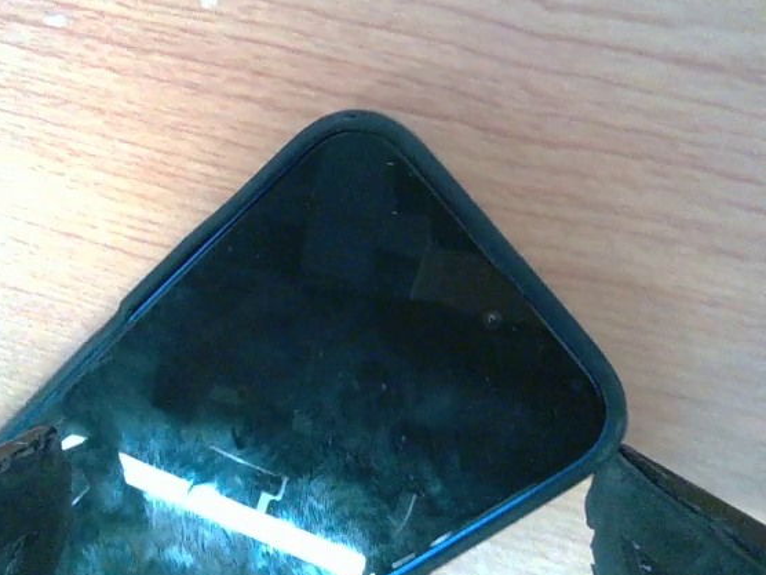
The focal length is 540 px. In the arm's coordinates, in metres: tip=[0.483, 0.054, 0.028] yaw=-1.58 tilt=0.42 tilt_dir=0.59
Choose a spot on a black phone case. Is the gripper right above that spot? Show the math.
Black phone case: pixel (485, 235)
Where the gripper would land: (344, 436)
Gap right in the picture ~ 0.025 m
Gap up in the picture ~ 0.038 m
Picture right, in the arm's axes = (cos(yaw), sin(yaw)) = (cos(-1.58), sin(-1.58)) = (-0.009, -1.000)
Picture up, in the arm's axes = (-sin(yaw), cos(yaw)) = (1.000, -0.009)
Move = gap right * picture right + gap up * picture up = 0.025 * (-0.009, -1.000) + 0.038 * (1.000, -0.009) = (0.038, -0.025) m
Goal = tip + move = (0.483, 0.054) + (0.038, -0.025) = (0.521, 0.029) m
Distance to move = sqrt(0.038**2 + (-0.025)**2) = 0.045 m
Lined up (within 0.02 m)? 0.045 >= 0.02, so no
